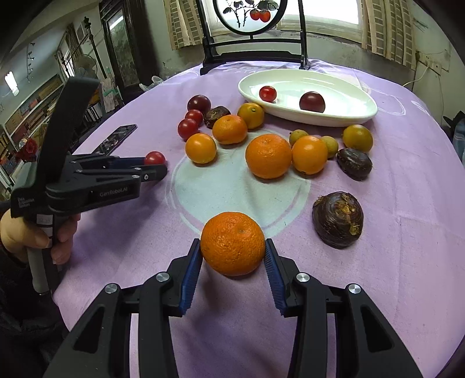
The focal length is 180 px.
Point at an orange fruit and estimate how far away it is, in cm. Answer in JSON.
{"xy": [231, 239], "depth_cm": 10.6}
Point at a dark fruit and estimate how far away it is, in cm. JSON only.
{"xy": [336, 213], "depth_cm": 11.8}
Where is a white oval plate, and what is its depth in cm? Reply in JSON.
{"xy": [349, 105], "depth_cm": 24.8}
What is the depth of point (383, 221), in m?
0.123
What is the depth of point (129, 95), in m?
1.412
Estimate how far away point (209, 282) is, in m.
0.123
